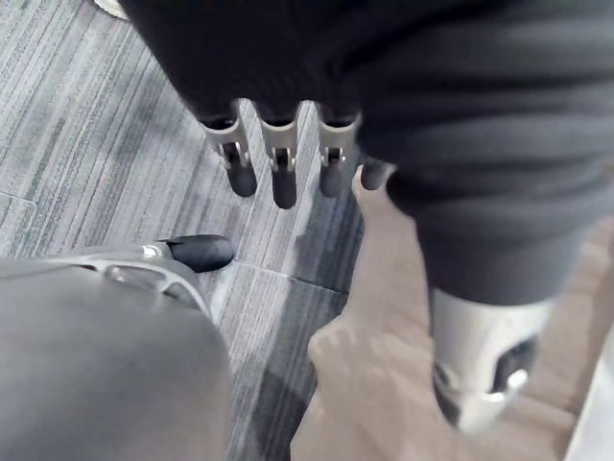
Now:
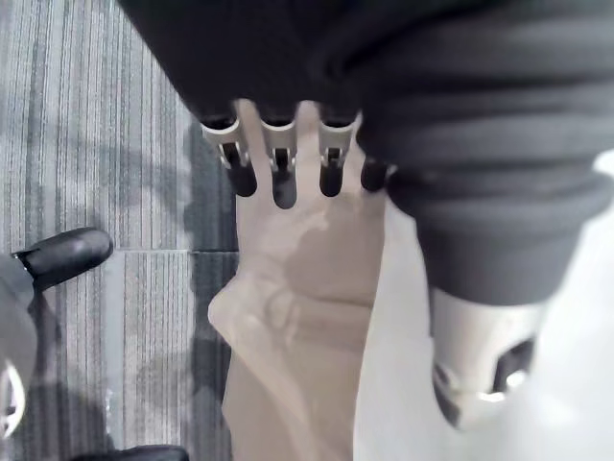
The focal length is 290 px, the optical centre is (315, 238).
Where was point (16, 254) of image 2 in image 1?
[165, 241]
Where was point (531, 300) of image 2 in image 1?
on the gripper
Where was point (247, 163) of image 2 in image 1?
on the gripper
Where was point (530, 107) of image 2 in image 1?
on the gripper
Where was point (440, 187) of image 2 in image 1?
on the gripper
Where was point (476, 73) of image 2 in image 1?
on the gripper
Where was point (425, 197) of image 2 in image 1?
on the gripper
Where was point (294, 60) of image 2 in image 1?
on the gripper
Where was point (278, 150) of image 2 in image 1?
on the gripper
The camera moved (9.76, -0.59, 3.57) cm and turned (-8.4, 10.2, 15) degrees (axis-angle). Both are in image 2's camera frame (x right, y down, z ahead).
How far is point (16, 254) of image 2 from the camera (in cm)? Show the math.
Same point in image 1: (165, 241)
Lens distortion: small
Corrected for the turn = (165, 241) rotated by (8.4, -10.2, -15) degrees = (94, 247)
Disparity in x = 94 − 16 = 78 px
Pixels from centre = 94 − 315 = -221 px
Depth = (focal length × move right − pixels from centre × move ahead) ÷ disparity = (290 × 9.76 − (-221) × 3.57) ÷ 78 = (2830.4 − (-788.97)) ÷ 78 = 3619.37 ÷ 78 = 46.4 cm
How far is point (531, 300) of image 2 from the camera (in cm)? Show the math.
Same point in image 1: it moves with the camera, so can't triangulate
Estimated depth ≈ 5.7 cm
